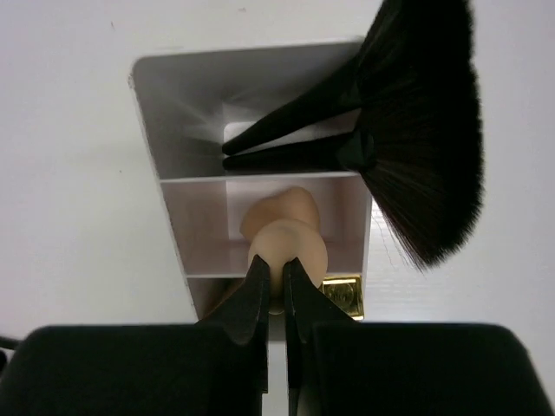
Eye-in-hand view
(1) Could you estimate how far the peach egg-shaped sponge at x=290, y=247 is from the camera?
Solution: Close to 5.3 inches.
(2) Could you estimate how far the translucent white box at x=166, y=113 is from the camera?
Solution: Close to 6.2 inches.
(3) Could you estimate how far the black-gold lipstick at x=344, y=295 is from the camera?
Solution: Close to 6.8 inches.
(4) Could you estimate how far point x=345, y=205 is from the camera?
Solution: Close to 9.0 inches.
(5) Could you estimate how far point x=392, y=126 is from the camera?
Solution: Close to 4.6 inches.
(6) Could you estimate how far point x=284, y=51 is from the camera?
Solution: Close to 5.0 inches.
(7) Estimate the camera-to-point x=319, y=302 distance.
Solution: It's about 3.6 inches away.
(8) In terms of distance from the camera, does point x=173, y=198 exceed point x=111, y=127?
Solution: nope
